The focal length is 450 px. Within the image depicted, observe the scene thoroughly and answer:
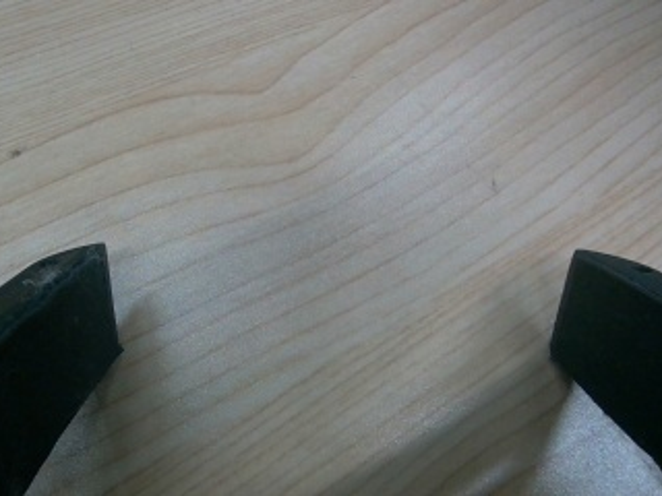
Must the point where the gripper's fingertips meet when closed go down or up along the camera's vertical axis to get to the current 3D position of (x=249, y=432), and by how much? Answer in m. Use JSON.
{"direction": "down", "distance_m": 0.029}

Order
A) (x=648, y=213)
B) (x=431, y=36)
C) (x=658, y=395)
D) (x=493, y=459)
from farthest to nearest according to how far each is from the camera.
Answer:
(x=431, y=36) → (x=648, y=213) → (x=493, y=459) → (x=658, y=395)

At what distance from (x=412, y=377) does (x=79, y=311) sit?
0.215 feet

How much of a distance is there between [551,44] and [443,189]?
0.214 feet

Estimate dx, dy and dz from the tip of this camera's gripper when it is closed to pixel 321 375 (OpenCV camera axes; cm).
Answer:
(-0.2, 1.9, -2.0)

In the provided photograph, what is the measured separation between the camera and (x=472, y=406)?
0.094 metres

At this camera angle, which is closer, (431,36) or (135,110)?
(135,110)

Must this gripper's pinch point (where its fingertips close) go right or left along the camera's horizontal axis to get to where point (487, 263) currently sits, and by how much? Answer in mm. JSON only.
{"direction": "right", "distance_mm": 37}

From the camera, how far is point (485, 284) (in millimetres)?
106

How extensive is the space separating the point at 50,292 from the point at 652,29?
0.588ft

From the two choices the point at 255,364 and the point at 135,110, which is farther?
the point at 135,110

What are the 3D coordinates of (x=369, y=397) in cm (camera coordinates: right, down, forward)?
(0.8, 3.1, 9.3)

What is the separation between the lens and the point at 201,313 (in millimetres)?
97

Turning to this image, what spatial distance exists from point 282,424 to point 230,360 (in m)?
0.017

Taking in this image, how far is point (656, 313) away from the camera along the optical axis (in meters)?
0.069

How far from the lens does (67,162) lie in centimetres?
11.0

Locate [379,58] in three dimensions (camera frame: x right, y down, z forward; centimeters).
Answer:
(1.4, -5.6, 13.3)

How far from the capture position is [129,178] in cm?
10.9

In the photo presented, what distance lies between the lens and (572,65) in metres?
0.138

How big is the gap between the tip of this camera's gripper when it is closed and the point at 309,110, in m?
0.046

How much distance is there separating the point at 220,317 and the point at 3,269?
52 millimetres

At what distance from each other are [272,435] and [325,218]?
0.050 meters

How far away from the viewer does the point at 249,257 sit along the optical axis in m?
0.103

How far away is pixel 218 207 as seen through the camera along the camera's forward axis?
108 mm

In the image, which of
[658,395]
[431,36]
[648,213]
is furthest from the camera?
[431,36]

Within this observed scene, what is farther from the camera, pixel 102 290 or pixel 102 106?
pixel 102 106

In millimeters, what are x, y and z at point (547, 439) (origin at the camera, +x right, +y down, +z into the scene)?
(43, 38, 93)
